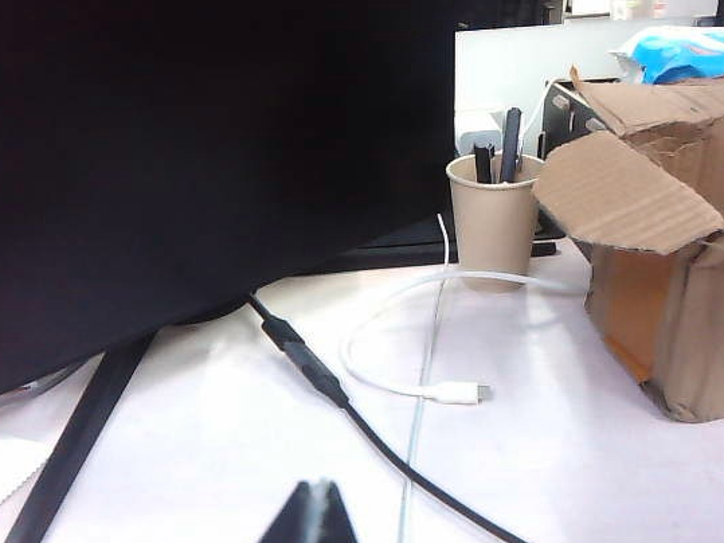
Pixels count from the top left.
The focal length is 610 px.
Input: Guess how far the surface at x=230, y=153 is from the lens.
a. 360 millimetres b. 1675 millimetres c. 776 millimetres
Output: a.
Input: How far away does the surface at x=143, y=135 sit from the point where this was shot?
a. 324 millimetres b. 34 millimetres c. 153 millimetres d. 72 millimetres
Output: a.
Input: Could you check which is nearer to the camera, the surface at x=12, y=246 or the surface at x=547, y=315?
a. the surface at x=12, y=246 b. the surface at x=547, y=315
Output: a.
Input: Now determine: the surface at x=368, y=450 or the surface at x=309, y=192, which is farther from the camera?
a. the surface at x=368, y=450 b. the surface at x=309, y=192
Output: b.
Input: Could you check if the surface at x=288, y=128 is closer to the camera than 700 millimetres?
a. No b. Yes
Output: b.
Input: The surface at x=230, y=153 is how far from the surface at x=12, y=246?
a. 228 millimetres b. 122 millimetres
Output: b.
